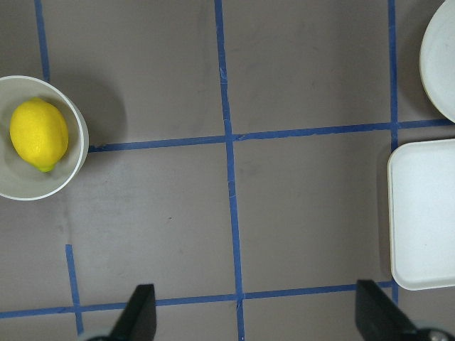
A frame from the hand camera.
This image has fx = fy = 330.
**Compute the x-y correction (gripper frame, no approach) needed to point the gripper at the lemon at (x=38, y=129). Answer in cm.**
left by 25.2 centimeters; up by 8.0 centimeters

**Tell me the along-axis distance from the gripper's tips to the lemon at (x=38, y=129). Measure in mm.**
roughly 265 millimeters

